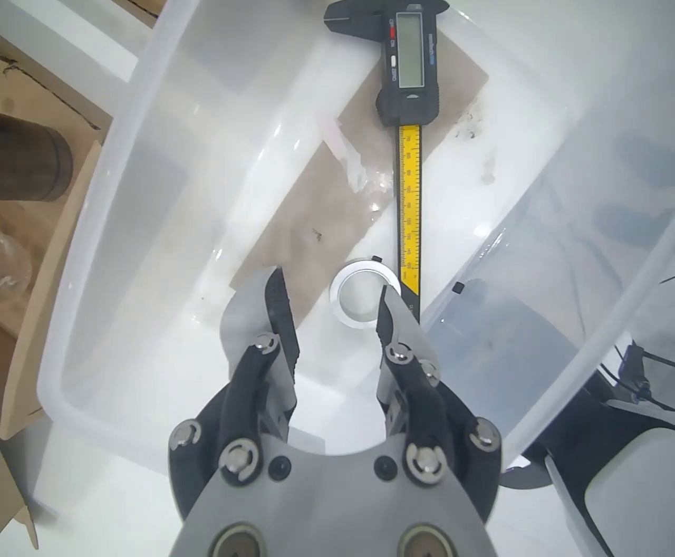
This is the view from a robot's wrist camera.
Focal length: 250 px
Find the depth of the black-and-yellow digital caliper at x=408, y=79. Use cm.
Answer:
13.7
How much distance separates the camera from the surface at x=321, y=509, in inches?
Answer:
2.0
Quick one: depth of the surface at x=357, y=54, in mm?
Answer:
148
